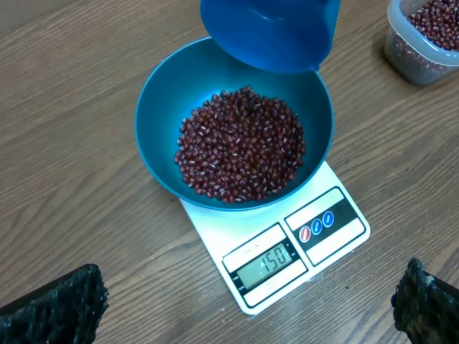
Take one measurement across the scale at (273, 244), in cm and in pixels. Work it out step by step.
Actual size ≈ 15.3 cm
Edges: (213, 261), (342, 185)
Apparent size = √((342 - 213)² + (261 - 185)²) = 150 px
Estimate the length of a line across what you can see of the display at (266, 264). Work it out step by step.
Actual size ≈ 5.2 cm
Edges: (242, 280), (287, 251)
Apparent size = √((287 - 242)² + (280 - 251)²) = 54 px
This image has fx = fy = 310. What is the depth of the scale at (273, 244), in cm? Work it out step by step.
Depth = focal length · actual size / apparent size = 310 · 15.3 / 150 = 31.6 cm
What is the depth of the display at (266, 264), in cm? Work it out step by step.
Depth = focal length · actual size / apparent size = 310 · 5.2 / 54 = 29.9 cm
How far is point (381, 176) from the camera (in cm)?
35.5
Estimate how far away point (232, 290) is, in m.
0.297
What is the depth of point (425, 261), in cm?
32.3
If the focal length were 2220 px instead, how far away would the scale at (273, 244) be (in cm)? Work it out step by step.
Depth = focal length · actual size / apparent size = 2220 · 15.3 / 150 = 226.4 cm
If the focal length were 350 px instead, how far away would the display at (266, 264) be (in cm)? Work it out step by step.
Depth = focal length · actual size / apparent size = 350 · 5.2 / 54 = 33.7 cm
